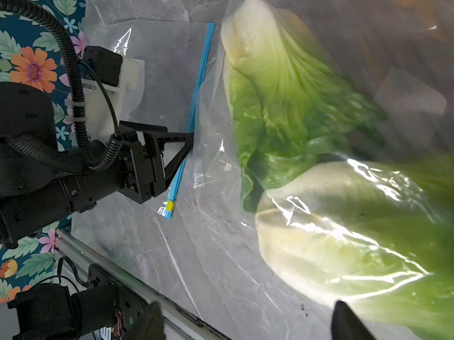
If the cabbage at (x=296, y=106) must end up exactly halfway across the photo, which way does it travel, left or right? left
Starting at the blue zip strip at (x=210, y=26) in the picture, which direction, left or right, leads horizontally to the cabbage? right
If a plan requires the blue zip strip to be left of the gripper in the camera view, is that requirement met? yes
